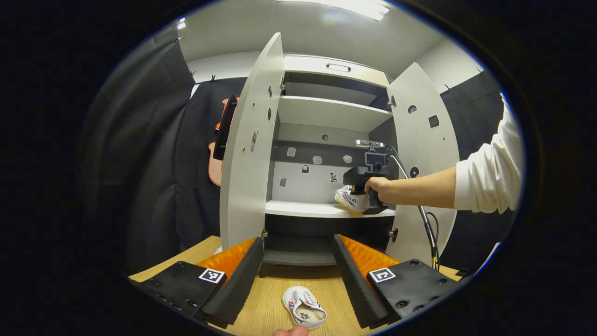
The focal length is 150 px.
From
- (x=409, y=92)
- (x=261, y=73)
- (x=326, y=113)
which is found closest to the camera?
(x=261, y=73)

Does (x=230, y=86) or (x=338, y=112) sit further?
(x=230, y=86)

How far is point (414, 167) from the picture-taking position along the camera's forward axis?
374 mm

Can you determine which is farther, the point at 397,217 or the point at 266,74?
the point at 397,217

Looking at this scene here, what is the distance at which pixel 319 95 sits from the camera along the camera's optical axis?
25.68 inches

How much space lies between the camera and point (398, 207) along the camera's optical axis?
0.41m

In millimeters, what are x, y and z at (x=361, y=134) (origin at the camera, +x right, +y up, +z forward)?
(322, 208, 695)

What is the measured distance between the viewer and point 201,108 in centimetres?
79.7

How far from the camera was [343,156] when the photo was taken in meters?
0.67

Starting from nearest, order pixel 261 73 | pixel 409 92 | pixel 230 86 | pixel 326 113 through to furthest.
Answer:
pixel 261 73 → pixel 409 92 → pixel 326 113 → pixel 230 86

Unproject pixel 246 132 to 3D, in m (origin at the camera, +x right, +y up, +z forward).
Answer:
(-0.085, 0.070, 0.228)

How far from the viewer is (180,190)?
0.70 metres

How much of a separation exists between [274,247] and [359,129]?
71.3 cm

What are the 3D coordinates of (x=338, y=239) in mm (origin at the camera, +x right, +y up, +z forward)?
(41, -79, 131)

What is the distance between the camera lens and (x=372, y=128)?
0.65 m

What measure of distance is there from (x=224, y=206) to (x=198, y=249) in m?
0.68

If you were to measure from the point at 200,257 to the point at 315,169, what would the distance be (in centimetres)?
72.8

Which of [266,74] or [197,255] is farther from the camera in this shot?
[197,255]

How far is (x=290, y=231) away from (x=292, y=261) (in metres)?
0.27

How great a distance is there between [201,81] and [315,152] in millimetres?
1247

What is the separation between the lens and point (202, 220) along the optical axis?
753 millimetres

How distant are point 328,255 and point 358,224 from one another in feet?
1.05

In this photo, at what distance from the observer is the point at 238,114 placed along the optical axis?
196 mm
